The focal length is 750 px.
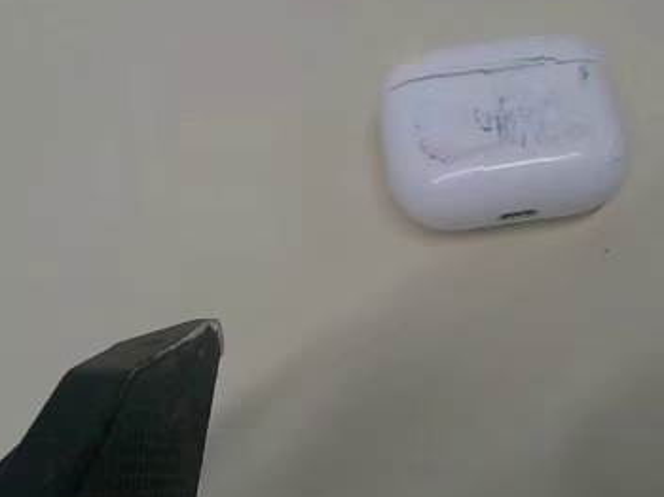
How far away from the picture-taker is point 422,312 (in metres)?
0.151

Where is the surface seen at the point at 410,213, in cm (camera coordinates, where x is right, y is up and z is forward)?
(1.6, 0.7, 15.3)

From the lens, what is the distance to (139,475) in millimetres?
73

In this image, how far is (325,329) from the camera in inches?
5.91

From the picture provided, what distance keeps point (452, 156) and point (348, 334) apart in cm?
4.1

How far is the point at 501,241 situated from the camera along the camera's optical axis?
15.6cm

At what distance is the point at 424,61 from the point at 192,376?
0.309 feet

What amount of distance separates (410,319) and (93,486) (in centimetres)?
9.2

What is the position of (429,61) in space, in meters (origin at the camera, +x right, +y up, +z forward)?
(0.021, 0.039, 0.158)

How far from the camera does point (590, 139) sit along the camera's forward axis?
14.4cm

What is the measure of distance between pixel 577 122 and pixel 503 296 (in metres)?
0.038

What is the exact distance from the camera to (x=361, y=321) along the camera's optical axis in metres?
0.151

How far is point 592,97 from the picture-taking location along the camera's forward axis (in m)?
0.148

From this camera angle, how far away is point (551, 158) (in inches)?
5.65

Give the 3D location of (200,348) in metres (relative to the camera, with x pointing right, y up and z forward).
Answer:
(-0.016, -0.012, 0.095)

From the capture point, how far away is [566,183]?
0.144 meters

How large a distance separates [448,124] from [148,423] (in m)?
0.094
